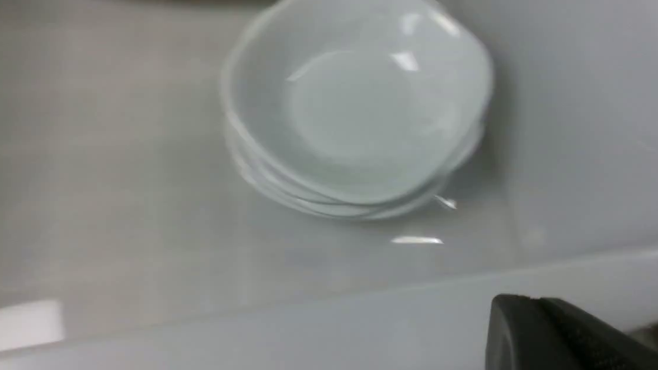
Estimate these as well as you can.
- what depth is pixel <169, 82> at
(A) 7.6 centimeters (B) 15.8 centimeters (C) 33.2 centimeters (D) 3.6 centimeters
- C
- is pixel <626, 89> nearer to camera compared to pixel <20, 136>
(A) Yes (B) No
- A
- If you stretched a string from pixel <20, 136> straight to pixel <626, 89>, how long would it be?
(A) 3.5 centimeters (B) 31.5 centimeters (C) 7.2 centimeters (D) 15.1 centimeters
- B
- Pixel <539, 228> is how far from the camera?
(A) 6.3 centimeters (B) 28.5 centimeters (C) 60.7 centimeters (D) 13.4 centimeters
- B
